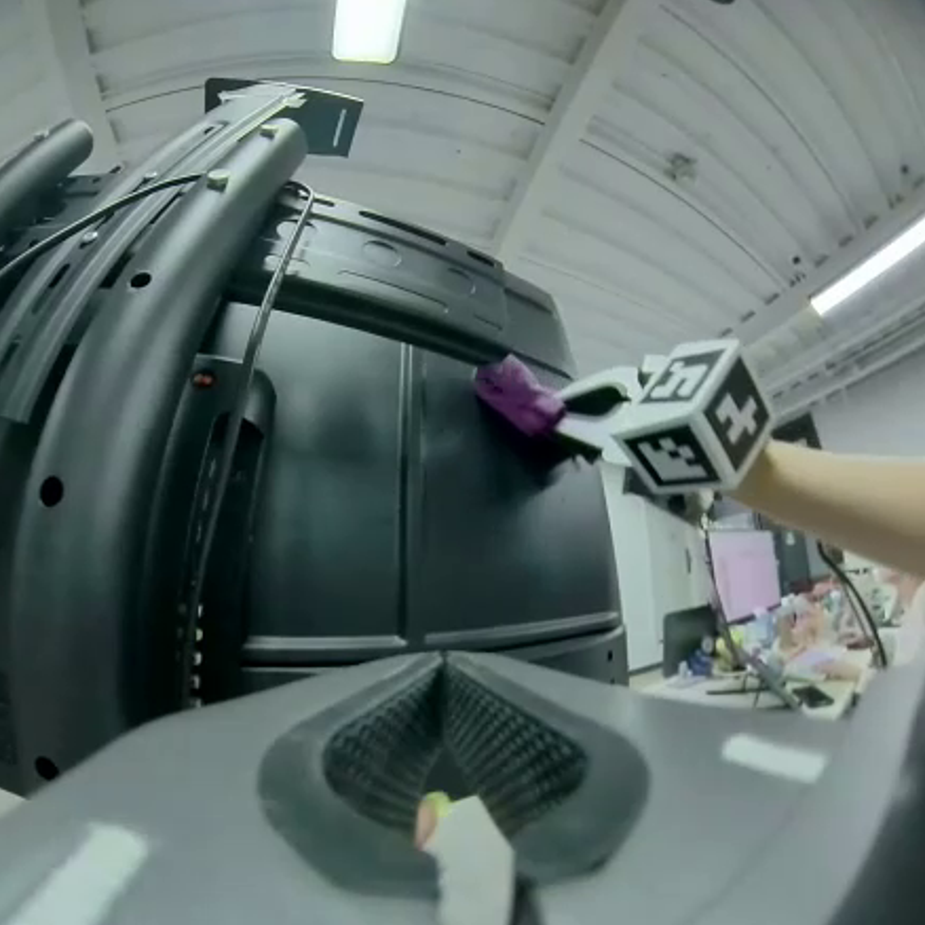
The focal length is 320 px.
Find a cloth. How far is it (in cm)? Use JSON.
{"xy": [516, 398], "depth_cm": 29.7}
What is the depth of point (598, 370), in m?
2.503
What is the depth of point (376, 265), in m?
0.205
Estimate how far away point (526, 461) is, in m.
0.327
